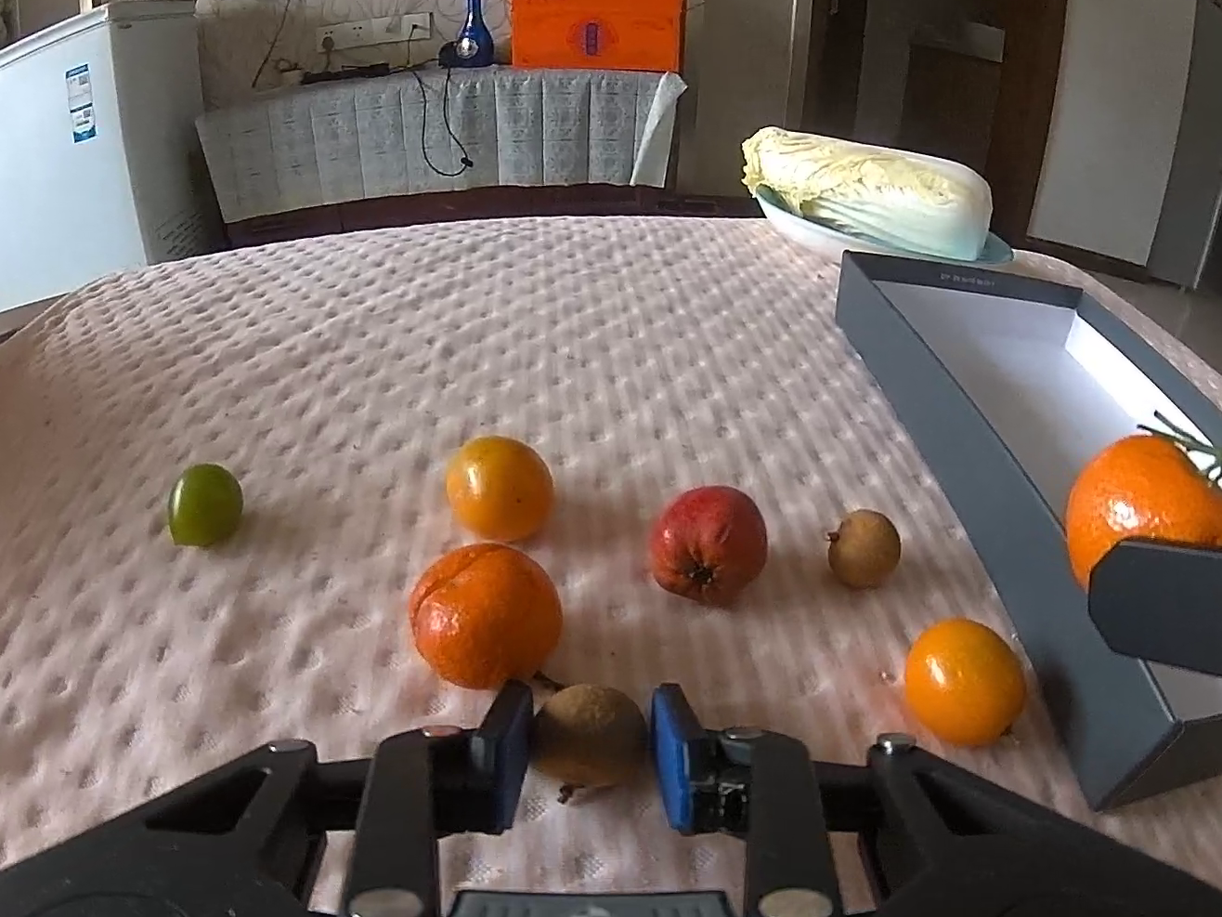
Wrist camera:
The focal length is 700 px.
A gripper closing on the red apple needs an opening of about 3 centimeters.
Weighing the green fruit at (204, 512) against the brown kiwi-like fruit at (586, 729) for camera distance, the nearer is the brown kiwi-like fruit.
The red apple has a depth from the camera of 19 centimeters.
